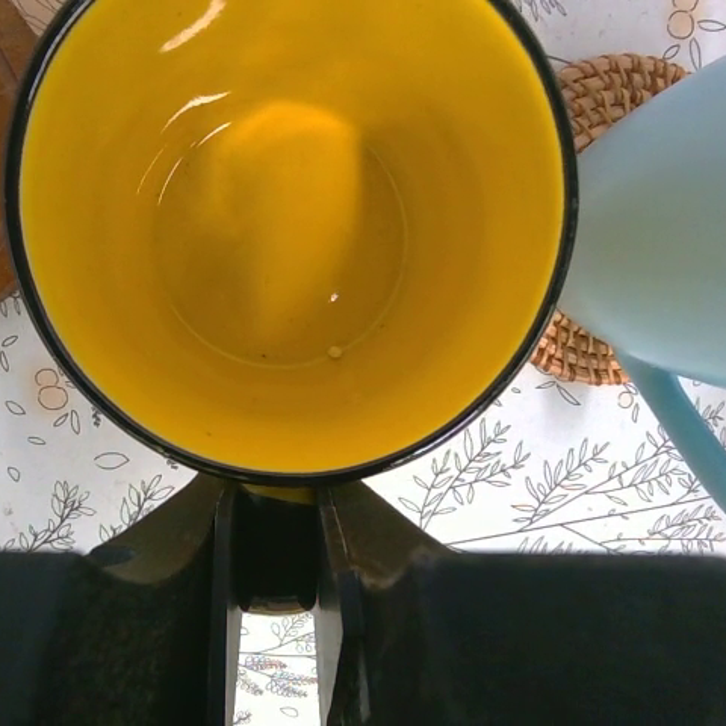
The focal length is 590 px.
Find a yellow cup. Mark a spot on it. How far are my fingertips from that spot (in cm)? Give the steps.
Where the fingertips would meet: pixel (277, 445), depth ≈ 14.9 cm
Yellow cup: pixel (291, 212), depth ≈ 14.5 cm
Ahead = object depth - fingertip depth = 14.5 - 14.9 = -0.4 cm
Right of the fingertips ≈ 0.3 cm
Down from the fingertips ≈ -5.8 cm
Total distance = √(ahead² + right² + down²) = √((-0.4)² + 0.3² + (-5.8)²) = 5.8 cm
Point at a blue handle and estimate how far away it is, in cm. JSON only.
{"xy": [710, 462], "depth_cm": 15.2}
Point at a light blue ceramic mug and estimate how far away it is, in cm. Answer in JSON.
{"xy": [670, 276], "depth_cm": 12.2}
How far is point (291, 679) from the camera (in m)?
0.206
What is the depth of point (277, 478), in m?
0.096
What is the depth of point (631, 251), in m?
0.134
